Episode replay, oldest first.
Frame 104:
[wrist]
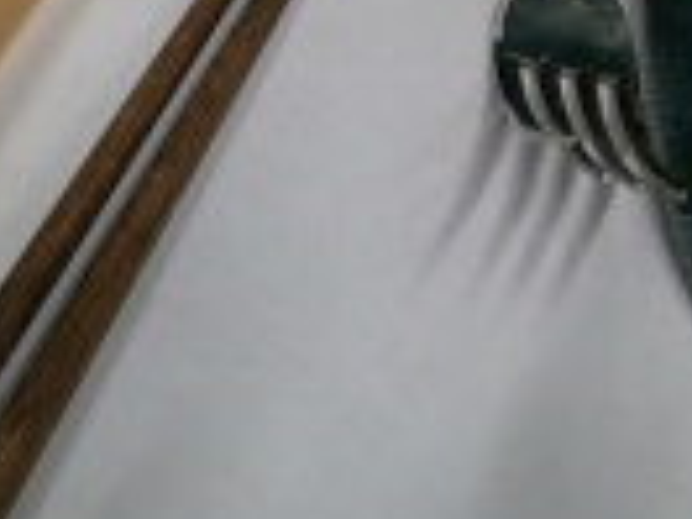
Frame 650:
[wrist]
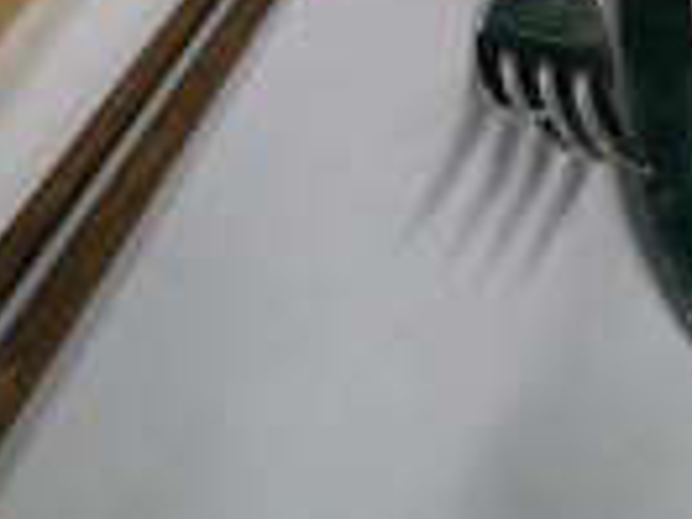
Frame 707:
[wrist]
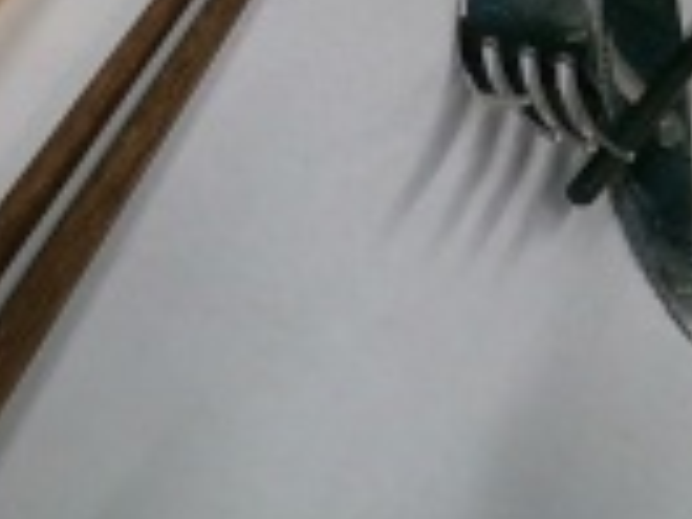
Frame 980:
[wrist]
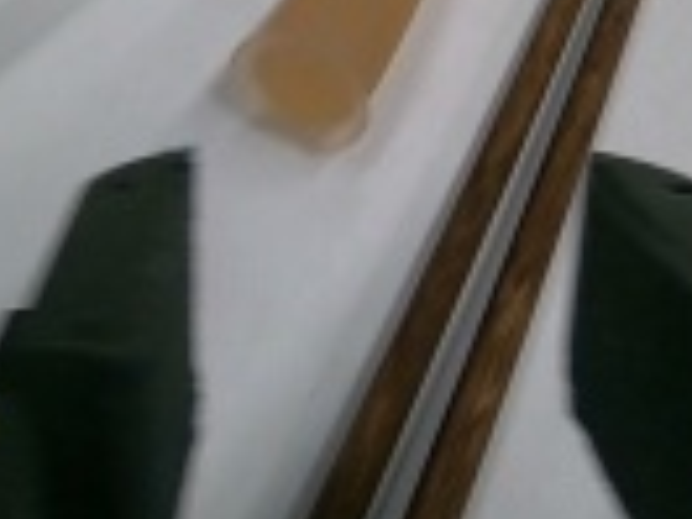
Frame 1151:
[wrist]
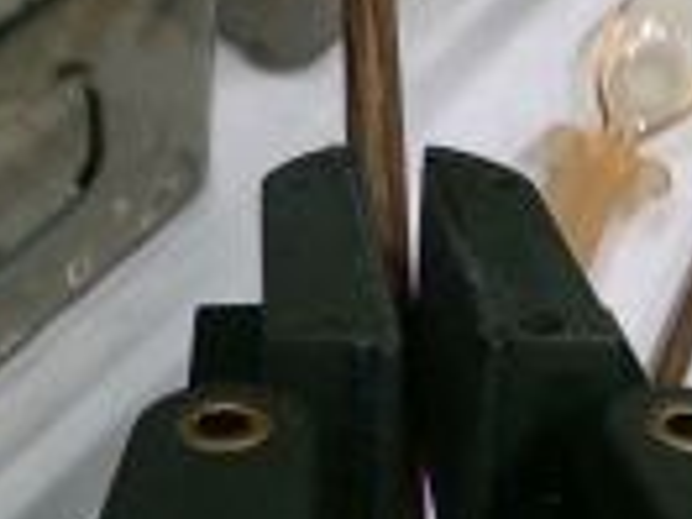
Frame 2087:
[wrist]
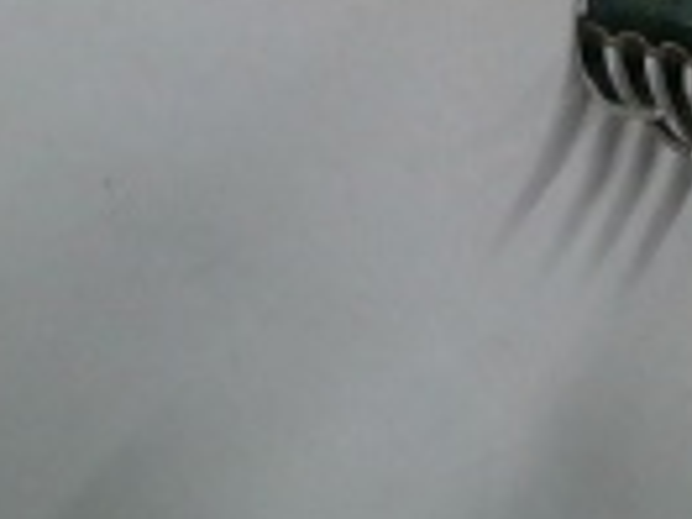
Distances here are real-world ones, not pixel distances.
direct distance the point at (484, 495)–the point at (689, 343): 3.7 cm
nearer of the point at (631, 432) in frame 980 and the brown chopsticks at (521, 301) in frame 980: the point at (631, 432) in frame 980
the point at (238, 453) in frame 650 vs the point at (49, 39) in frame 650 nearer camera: the point at (238, 453) in frame 650
